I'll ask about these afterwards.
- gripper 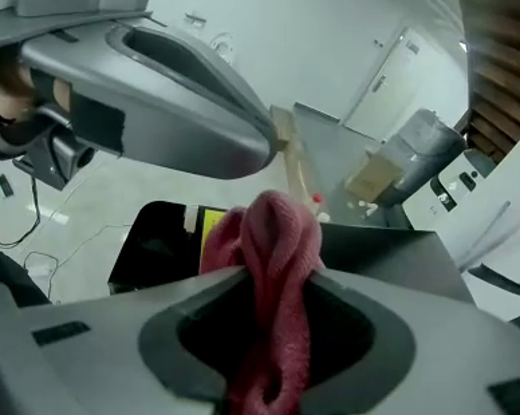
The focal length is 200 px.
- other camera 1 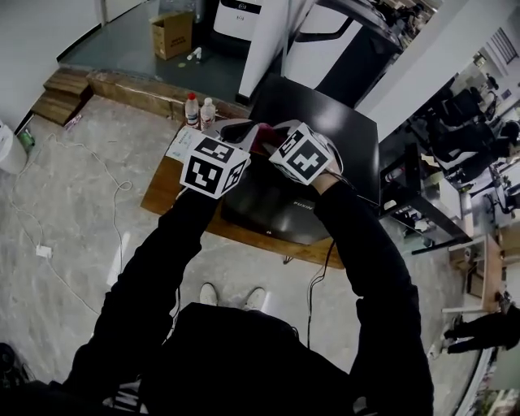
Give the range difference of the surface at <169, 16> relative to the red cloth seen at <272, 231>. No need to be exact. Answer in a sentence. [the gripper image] The surface at <169, 16> is farther from the camera than the red cloth seen at <272, 231> by 1.8m.
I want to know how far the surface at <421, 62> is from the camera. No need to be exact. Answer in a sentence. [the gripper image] The camera sees the surface at <421, 62> at a depth of 2.2m.
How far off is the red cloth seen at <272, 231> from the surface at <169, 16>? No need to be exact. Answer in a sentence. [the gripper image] The estimated distance from the red cloth seen at <272, 231> to the surface at <169, 16> is 3.4m.
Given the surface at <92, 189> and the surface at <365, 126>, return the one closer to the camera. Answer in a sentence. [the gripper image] Measured from the camera, the closer of the surface at <92, 189> and the surface at <365, 126> is the surface at <92, 189>.
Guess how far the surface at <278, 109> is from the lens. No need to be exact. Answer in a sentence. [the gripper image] The surface at <278, 109> lies at roughly 3.0m from the camera.
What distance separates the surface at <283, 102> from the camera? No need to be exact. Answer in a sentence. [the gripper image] The camera is separated from the surface at <283, 102> by 3.0m.
